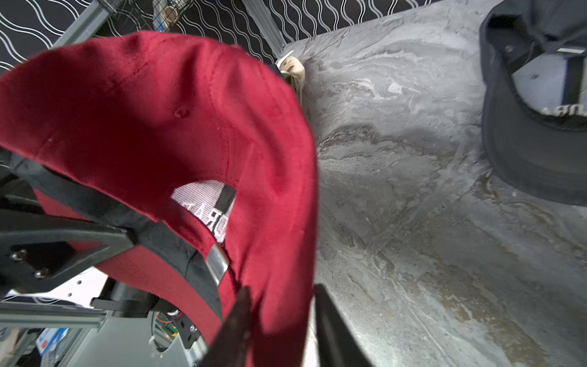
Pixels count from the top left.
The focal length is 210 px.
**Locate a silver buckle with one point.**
[217, 261]

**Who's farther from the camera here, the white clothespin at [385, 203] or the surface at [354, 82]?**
Not in view.

